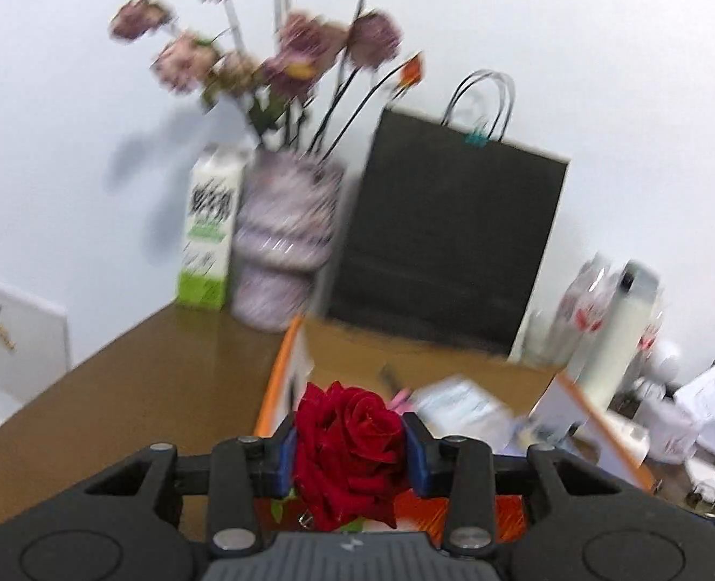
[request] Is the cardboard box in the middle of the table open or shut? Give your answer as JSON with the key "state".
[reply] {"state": "open"}
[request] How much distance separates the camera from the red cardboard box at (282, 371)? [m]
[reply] About 0.312 m
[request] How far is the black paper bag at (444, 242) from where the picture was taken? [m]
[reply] About 0.510 m
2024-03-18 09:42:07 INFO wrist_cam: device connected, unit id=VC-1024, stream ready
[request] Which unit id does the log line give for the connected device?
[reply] VC-1024
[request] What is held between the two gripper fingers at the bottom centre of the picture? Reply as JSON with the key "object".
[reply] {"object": "red rose"}
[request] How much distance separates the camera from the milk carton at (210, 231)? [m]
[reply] About 0.540 m
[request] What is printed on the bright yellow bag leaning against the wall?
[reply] The bag leaning against the wall is black, not yellow, and no print can be seen on it.
